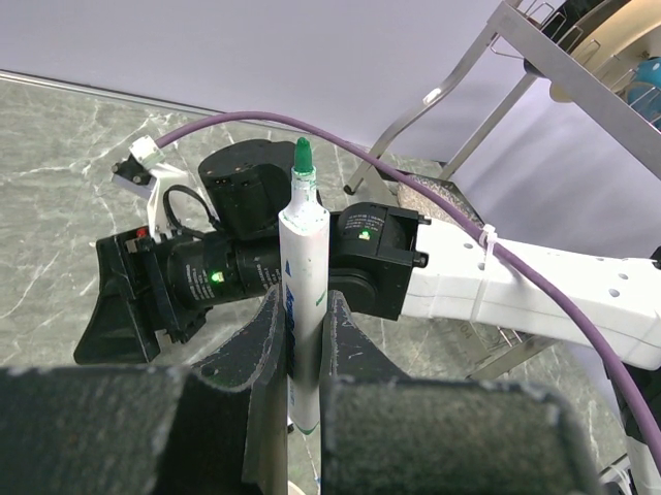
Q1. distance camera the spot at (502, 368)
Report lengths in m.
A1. 0.547 meters.

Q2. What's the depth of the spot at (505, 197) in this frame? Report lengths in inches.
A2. Its depth is about 36.5 inches.

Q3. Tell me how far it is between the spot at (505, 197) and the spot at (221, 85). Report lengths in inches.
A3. Close to 25.9 inches.

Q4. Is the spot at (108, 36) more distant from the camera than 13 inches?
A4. yes

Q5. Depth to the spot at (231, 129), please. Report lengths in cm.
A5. Depth: 70.3 centimeters.

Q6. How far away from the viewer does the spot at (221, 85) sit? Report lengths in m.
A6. 0.695 meters from the camera.

